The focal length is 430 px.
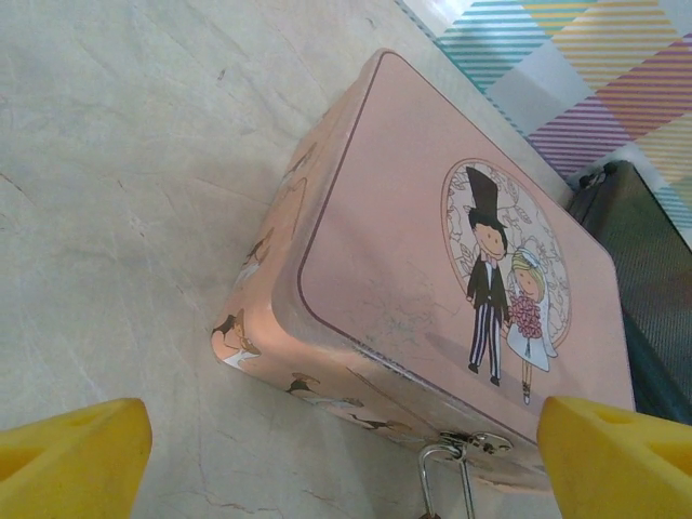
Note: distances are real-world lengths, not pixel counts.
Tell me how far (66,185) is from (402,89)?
0.557ft

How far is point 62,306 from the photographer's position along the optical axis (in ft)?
0.58

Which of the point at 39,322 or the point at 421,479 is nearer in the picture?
the point at 39,322

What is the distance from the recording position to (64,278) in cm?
18.1

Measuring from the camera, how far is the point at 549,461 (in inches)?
3.56

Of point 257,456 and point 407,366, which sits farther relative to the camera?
point 257,456

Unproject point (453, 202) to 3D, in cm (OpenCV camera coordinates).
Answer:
(5.7, -2.9, 21.3)

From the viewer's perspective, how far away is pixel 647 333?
357 mm

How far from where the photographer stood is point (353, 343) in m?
0.15

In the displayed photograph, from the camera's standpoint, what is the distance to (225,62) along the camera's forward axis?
0.909 ft

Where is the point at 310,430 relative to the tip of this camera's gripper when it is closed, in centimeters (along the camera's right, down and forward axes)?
(-1.6, 5.4, 13.0)

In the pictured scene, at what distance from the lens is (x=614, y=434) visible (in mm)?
72

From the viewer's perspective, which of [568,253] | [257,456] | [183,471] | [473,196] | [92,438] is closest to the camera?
[92,438]

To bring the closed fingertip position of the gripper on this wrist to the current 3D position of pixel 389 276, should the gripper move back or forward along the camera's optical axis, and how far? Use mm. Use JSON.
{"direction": "forward", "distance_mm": 78}

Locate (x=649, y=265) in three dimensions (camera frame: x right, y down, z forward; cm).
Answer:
(31.2, 0.5, 42.3)

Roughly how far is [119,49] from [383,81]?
149 mm

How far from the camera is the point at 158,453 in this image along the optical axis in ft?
0.59

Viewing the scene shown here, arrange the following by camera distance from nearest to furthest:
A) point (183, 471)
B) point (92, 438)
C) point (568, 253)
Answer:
point (92, 438), point (183, 471), point (568, 253)

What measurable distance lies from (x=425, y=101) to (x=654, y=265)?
0.35m

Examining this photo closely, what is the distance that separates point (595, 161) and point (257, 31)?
1.527 ft

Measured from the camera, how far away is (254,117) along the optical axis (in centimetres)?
27.5

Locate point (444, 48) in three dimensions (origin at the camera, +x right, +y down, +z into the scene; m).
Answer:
(0.123, -0.248, 0.492)

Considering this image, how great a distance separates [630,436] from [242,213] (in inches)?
8.31

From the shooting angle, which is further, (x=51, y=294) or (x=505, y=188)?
(x=505, y=188)

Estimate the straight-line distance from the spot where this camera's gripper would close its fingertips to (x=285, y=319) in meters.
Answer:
0.06

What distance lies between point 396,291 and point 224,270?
0.10 metres

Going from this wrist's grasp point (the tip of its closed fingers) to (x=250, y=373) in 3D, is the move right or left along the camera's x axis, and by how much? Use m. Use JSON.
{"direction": "left", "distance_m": 0.045}
